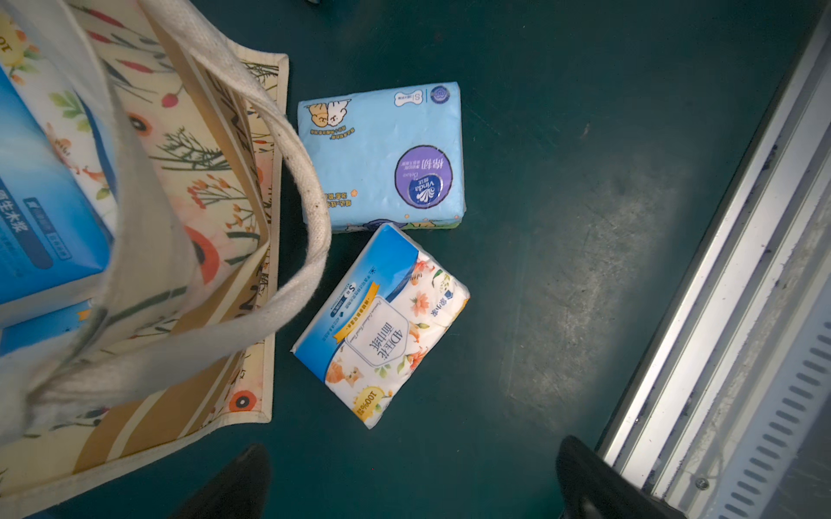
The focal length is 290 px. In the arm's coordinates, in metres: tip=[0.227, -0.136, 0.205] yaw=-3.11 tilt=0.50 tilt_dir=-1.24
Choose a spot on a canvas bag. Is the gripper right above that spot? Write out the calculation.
Canvas bag: pixel (216, 234)
Spot straight below the gripper: (438, 344)
Offset right in the picture ≈ -0.103 m
Offset up in the picture ≈ 0.070 m
Picture right, in the arm's axes = (cos(yaw), sin(yaw)) = (cos(-3.11), sin(-3.11)) = (-1.000, -0.032)
Picture up, in the arm's axes = (-sin(yaw), cos(yaw)) = (0.032, -1.000)
Move = offset right × picture right + offset up × picture up = -0.103 × (-1.000, -0.032) + 0.070 × (0.032, -1.000) = (0.105, -0.067) m
Target = tip + move = (0.227, -0.136) + (0.105, -0.067) = (0.332, -0.203) m
Distance to move = √(0.105² + (-0.067)²) = 0.125 m
Lined up (within 0.02 m)? 0.125 ≥ 0.02, so no
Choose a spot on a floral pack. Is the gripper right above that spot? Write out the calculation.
Floral pack: pixel (382, 324)
Spot straight below the gripper: (438, 344)
Offset right in the picture ≈ -0.042 m
Offset up in the picture ≈ 0.016 m
Picture right, in the arm's axes = (cos(yaw), sin(yaw)) = (cos(-3.11), sin(-3.11)) = (-1.000, -0.032)
Picture up, in the arm's axes = (-sin(yaw), cos(yaw)) = (0.032, -1.000)
Move = offset right × picture right + offset up × picture up = -0.042 × (-1.000, -0.032) + 0.016 × (0.032, -1.000) = (0.043, -0.015) m
Target = tip + move = (0.227, -0.136) + (0.043, -0.015) = (0.270, -0.151) m
Distance to move = √(0.043² + (-0.015)²) = 0.046 m
Lined up (within 0.02 m)? 0.046 ≥ 0.02, so no
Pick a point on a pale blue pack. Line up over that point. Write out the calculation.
Pale blue pack: pixel (382, 152)
Spot straight below the gripper: (438, 344)
Offset right in the picture ≈ -0.043 m
Offset up in the picture ≈ 0.143 m
Picture right, in the arm's axes = (cos(yaw), sin(yaw)) = (cos(-3.11), sin(-3.11)) = (-1.000, -0.032)
Picture up, in the arm's axes = (-sin(yaw), cos(yaw)) = (0.032, -1.000)
Move = offset right × picture right + offset up × picture up = -0.043 × (-1.000, -0.032) + 0.143 × (0.032, -1.000) = (0.048, -0.142) m
Target = tip + move = (0.227, -0.136) + (0.048, -0.142) = (0.275, -0.278) m
Distance to move = √(0.048² + (-0.142)²) = 0.150 m
Lined up already (within 0.02 m)? 0.150 ≥ 0.02, so no
